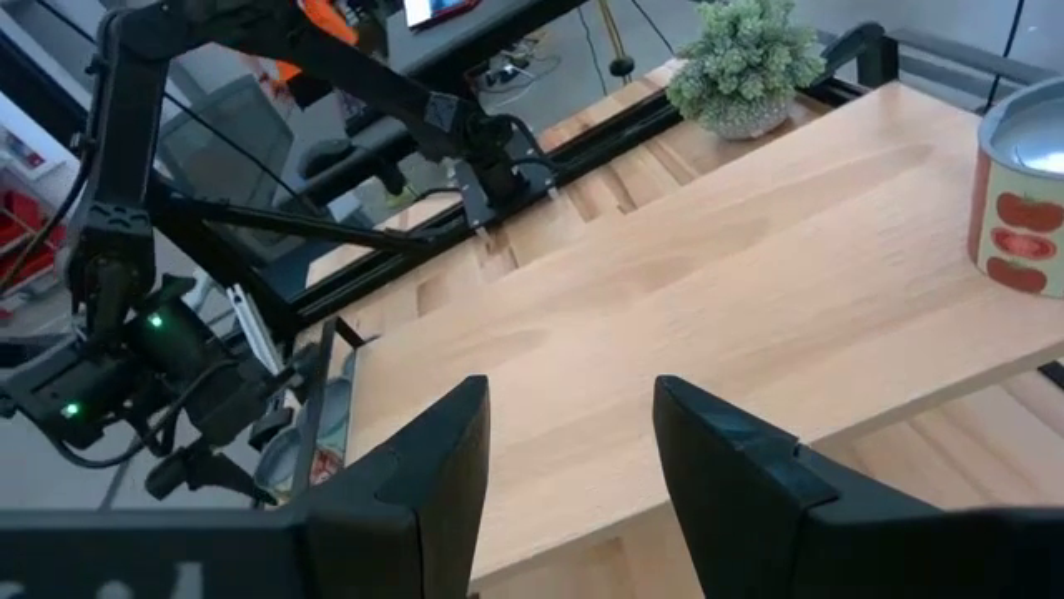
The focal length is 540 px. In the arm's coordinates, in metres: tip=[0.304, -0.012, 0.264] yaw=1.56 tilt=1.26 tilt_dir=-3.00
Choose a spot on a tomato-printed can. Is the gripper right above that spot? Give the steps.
Tomato-printed can: pixel (1018, 193)
Where the gripper would land: below the picture
Offset right in the picture ~ 0.143 m
Offset up in the picture ~ 0.099 m
Picture right, in the arm's axes = (cos(yaw), sin(yaw)) = (cos(1.56), sin(1.56)) = (0.011, 1.000)
Picture up, in the arm's axes = (-sin(yaw), cos(yaw)) = (-1.000, 0.011)
Move = offset right * picture right + offset up * picture up = 0.143 * (0.011, 1.000) + 0.099 * (-1.000, 0.011) = (-0.097, 0.144) m
Target = tip + move = (0.304, -0.012) + (-0.097, 0.144) = (0.207, 0.132) m
Length of the move = sqrt((-0.097)**2 + 0.144**2) = 0.174 m
Lined up (within 0.02 m)? 0.174 >= 0.02, so no
